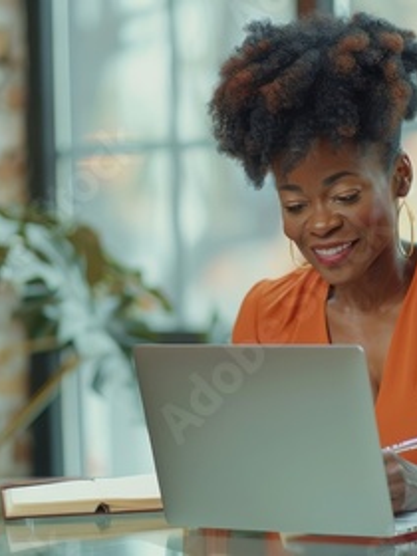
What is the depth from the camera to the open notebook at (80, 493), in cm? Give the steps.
Opposite edges: (0, 503), (159, 492)
True size across the view ~ 23.0 cm
Apparent size = sqrt((159 - 0)**2 + (503 - 492)**2) = 159 px
Focal length ~ 1570 px
Depth = focal length * true size / apparent size = 1570 * 23.0 / 159 = 227.1 cm
